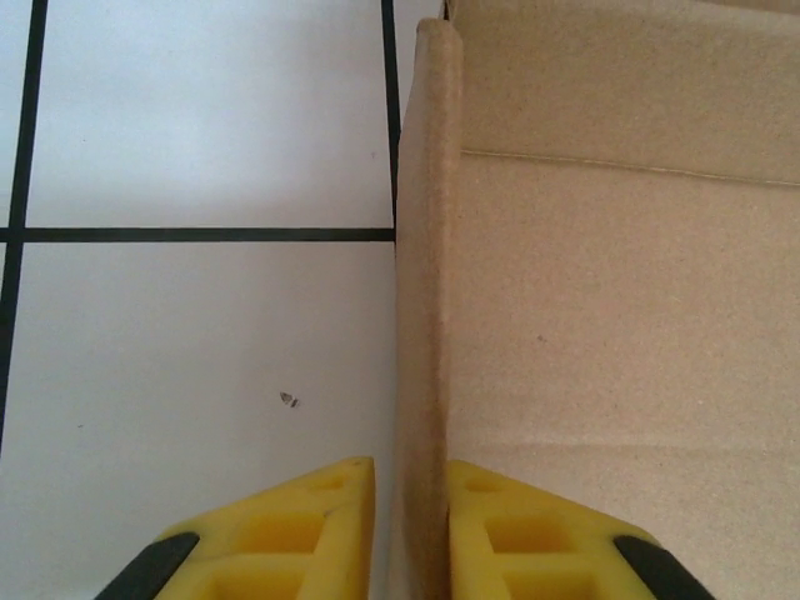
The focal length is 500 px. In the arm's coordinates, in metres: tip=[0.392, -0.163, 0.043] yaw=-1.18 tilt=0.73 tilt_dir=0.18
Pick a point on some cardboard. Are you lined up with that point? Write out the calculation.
Cardboard: at (598, 203)
Where the gripper would land, going straight down: (405, 482)
Offset right in the picture ≈ 0.064 m
Offset up in the picture ≈ 0.075 m
Picture right, in the arm's axes = (cos(yaw), sin(yaw)) = (cos(-1.18), sin(-1.18)) = (0.381, -0.925)
Picture up, in the arm's axes = (-sin(yaw), cos(yaw)) = (0.925, 0.381)
Move = offset right × picture right + offset up × picture up = 0.064 × (0.381, -0.925) + 0.075 × (0.925, 0.381) = (0.094, -0.031) m
Goal = tip + move = (0.392, -0.163) + (0.094, -0.031) = (0.486, -0.194) m
Distance to move = √(0.094² + (-0.031)²) = 0.099 m
Lined up (within 0.02 m)? 0.099 ≥ 0.02, so no
